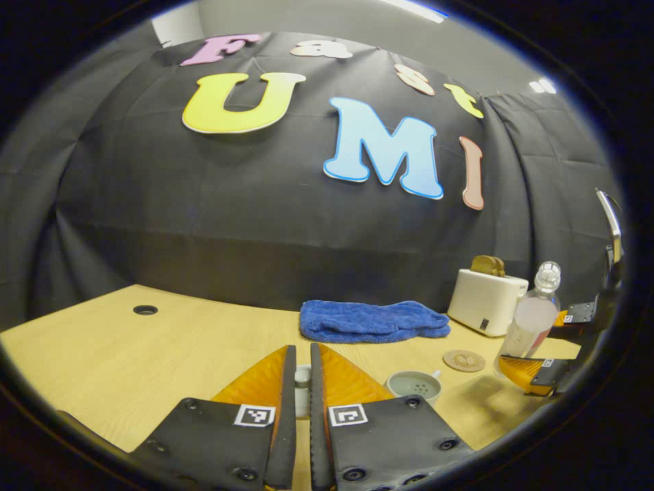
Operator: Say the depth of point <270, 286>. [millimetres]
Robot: ~526 mm
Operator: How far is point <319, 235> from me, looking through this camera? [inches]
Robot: ~21.3 in
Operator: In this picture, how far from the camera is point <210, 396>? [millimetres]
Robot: ~163 mm
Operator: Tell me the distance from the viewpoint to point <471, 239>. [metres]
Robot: ~0.643 m
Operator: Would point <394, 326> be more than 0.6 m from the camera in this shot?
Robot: no
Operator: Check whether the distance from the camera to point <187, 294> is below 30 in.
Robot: yes
